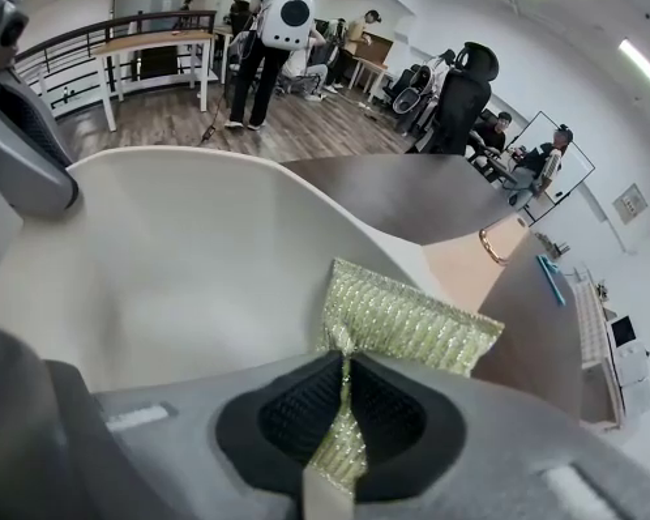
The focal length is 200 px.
The camera sees the sponge near (414, 316) at a depth of 101 mm.
The depth of the point at (167, 290) is 137 mm.
Of the point at (179, 131) and the point at (491, 136), the one farther from the camera is the point at (491, 136).
